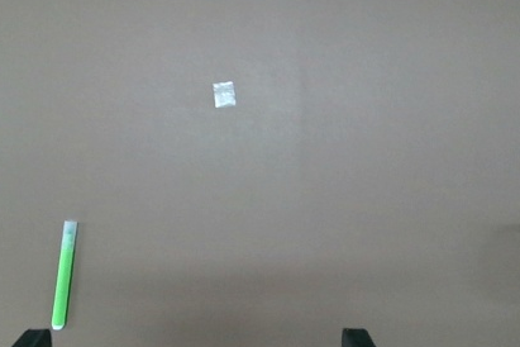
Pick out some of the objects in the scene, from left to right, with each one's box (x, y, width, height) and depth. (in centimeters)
1. green marker pen: [52, 220, 25, 111], 60.1 cm
2. small white tape piece: [213, 81, 24, 27], 59.6 cm

